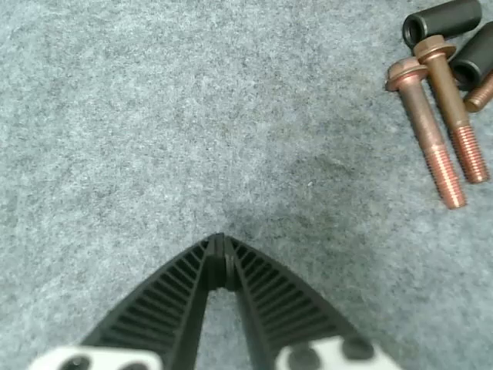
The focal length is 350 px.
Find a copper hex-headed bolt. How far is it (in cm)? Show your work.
Position in the image: (406, 73)
Edges: (401, 60), (442, 200)
Span in pixels = √((442 − 401)² + (200 − 60)²) = 146 px
Real span ≈ 7.0 cm
Distance from the camera = focal length × real span ÷ span in pixels = 350 × 7.0 ÷ 146 = 16.8 cm
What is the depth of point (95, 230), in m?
0.162
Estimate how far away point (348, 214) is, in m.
0.163
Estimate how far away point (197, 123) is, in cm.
17.7
